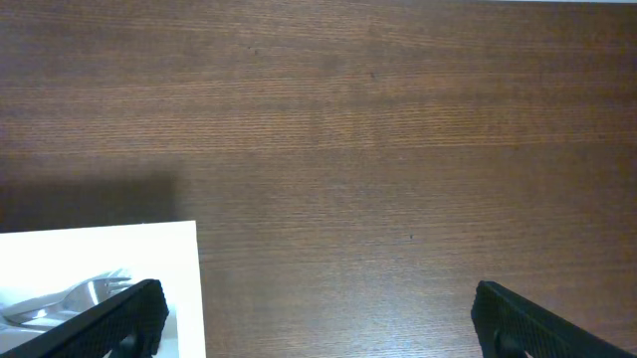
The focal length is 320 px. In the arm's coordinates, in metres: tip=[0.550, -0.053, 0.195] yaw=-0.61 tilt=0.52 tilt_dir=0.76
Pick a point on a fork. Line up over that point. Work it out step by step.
Fork: pixel (63, 304)
Going straight down, the gripper lands at: (291, 233)
Offset right in the picture: about -0.190 m
Offset up in the picture: about -0.058 m
Picture right, in the arm's axes = (cos(yaw), sin(yaw)) = (cos(-0.61), sin(-0.61)) = (0.820, -0.573)
Picture up, in the arm's axes = (-sin(yaw), cos(yaw)) = (0.573, 0.820)
Move = offset right * picture right + offset up * picture up = -0.190 * (0.820, -0.573) + (-0.058) * (0.573, 0.820) = (-0.189, 0.061) m
New position = tip + move = (0.550, -0.053) + (-0.189, 0.061) = (0.361, 0.008) m
Length of the move = sqrt((-0.189)^2 + 0.061^2) = 0.199 m
Lined up before the move (within 0.02 m)? 0.199 >= 0.02, so no
